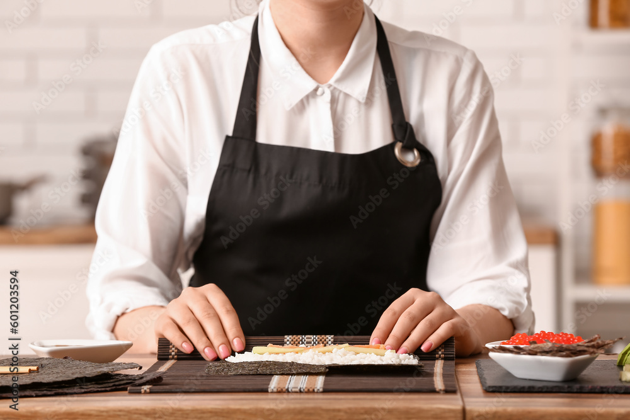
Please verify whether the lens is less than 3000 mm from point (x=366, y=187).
Yep

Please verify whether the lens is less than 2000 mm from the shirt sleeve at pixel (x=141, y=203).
Yep

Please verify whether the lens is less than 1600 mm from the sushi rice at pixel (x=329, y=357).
Yep

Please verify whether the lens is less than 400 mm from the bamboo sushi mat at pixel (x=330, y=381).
Nope

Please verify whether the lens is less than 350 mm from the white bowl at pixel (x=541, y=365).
Nope

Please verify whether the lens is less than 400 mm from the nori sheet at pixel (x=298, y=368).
Nope

